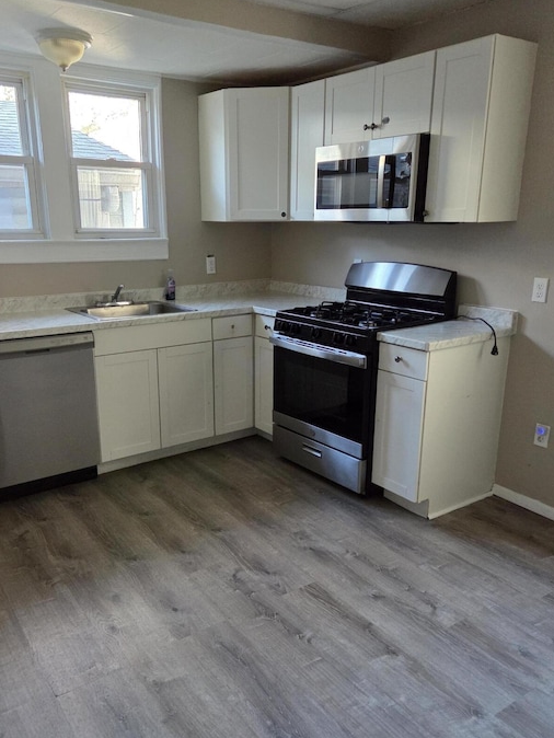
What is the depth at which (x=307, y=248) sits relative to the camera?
4326 millimetres

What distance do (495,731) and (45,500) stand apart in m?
2.37

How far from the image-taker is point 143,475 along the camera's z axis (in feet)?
11.6

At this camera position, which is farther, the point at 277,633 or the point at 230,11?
the point at 230,11

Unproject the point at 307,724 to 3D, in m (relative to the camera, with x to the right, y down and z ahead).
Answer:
(0.09, 1.05, 1.76)

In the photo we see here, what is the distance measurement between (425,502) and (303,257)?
204cm

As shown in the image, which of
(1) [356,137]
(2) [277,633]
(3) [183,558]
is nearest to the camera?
(2) [277,633]

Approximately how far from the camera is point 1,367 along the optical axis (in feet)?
9.79

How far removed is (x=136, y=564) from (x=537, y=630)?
1604mm

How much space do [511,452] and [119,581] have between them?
6.69 ft

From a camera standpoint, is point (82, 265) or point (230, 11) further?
point (82, 265)

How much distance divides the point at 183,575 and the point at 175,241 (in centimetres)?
242

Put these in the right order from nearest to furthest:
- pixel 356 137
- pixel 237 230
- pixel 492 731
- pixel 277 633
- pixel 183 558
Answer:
pixel 492 731
pixel 277 633
pixel 183 558
pixel 356 137
pixel 237 230

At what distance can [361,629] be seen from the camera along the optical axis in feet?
7.21

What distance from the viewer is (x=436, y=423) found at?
2915 millimetres

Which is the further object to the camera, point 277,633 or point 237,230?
point 237,230

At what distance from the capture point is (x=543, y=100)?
113 inches

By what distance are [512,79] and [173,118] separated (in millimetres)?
2143

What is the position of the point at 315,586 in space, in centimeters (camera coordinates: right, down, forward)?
(16, 88, 246)

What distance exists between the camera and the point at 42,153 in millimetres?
3589

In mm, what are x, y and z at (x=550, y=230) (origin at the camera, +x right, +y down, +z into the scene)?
(1258, -635, 2910)

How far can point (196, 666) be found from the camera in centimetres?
200

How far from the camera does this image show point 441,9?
10.3 ft
